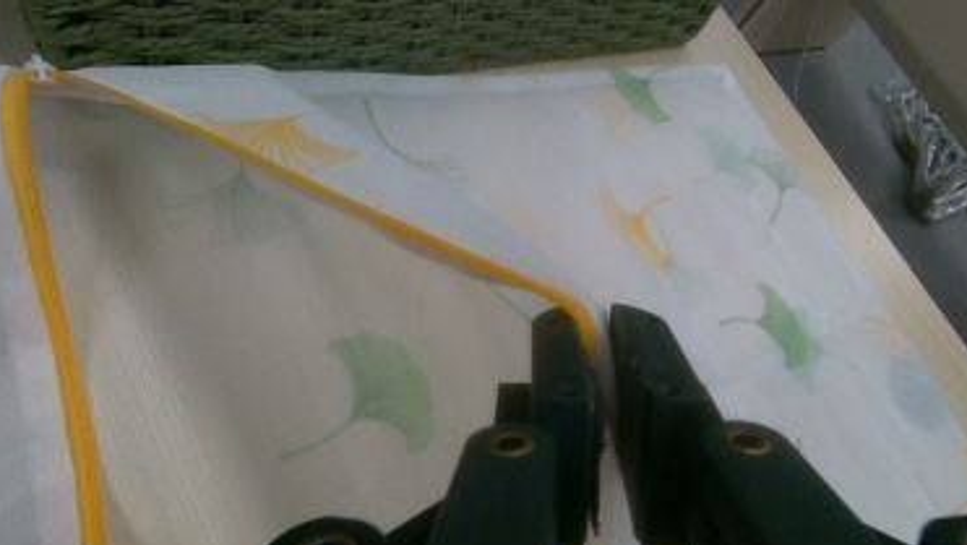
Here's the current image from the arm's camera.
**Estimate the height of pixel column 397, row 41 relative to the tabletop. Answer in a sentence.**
Its height is 0.024m.

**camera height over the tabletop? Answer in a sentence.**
The camera is at 0.225m.

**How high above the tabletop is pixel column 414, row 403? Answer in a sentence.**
It's 0.000m up.

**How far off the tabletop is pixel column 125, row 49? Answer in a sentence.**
Its height is 0.029m.

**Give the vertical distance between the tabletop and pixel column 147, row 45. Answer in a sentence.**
Its height is 0.031m.

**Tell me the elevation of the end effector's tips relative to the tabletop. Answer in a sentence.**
I'd estimate 0.132m.

